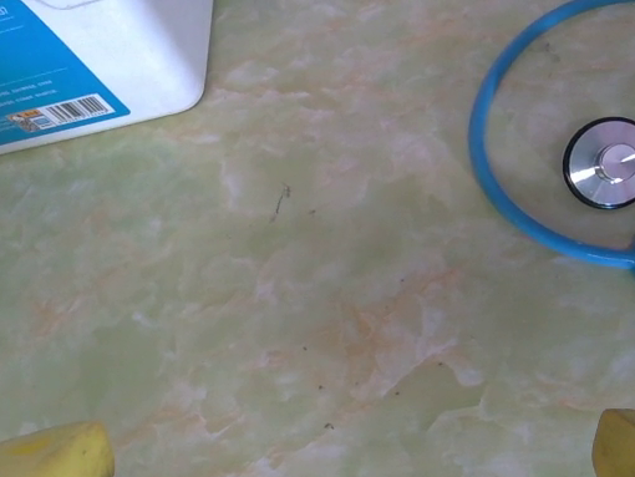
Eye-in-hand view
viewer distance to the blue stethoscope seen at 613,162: 22.9 centimetres.
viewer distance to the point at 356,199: 28.7 centimetres.
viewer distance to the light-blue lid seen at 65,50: 29.4 centimetres.
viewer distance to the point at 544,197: 25.4 centimetres.
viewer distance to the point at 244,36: 37.8 centimetres.
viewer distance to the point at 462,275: 24.9 centimetres.
